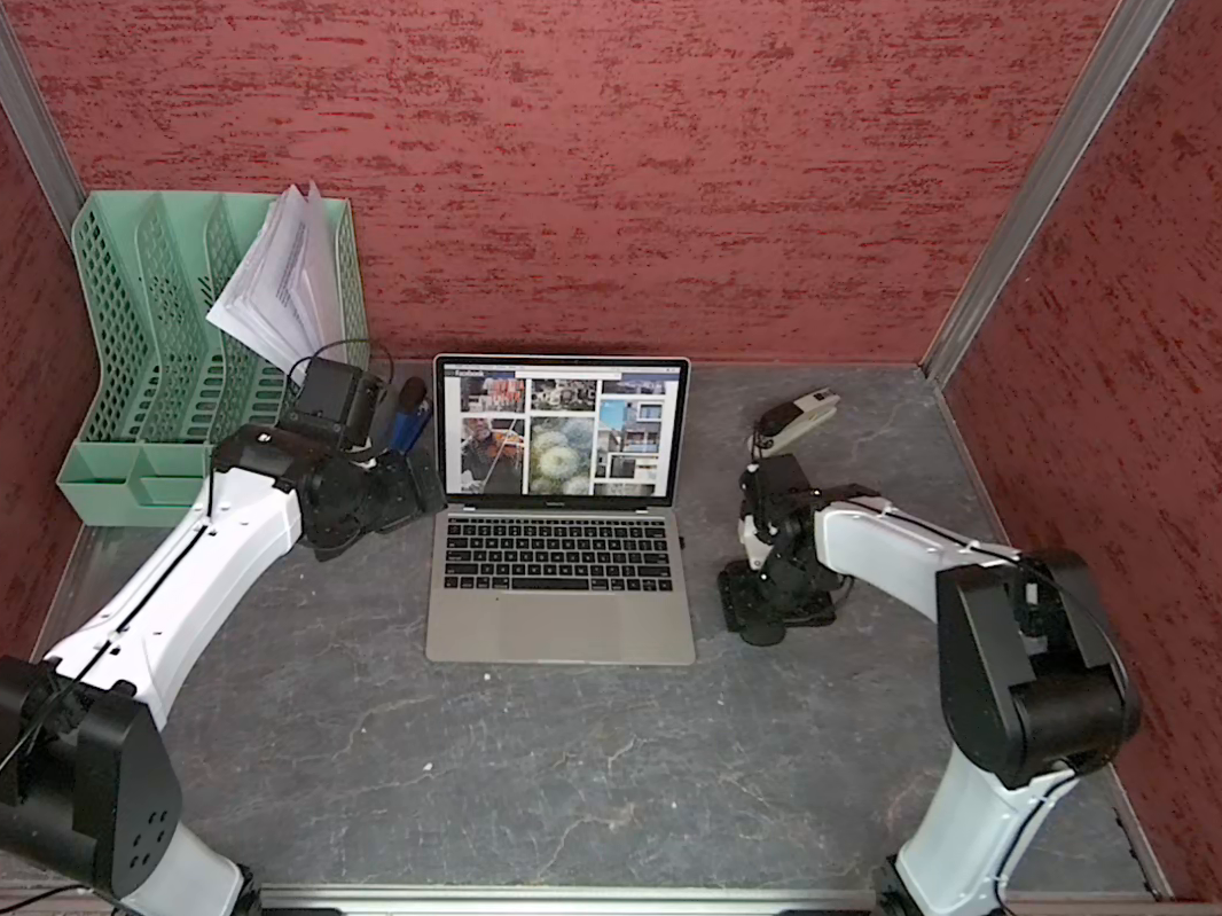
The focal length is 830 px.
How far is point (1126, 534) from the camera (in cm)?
89.6
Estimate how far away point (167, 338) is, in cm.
110.3
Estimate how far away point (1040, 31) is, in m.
0.892
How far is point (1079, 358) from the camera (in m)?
0.976
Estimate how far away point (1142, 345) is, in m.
0.881
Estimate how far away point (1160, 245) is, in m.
0.855
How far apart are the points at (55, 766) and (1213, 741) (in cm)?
98.8
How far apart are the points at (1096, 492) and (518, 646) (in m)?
0.683
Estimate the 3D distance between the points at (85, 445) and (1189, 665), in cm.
123.2
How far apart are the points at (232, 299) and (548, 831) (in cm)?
65.1
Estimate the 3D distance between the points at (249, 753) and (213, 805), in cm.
5.8
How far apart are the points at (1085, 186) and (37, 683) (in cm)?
114.7
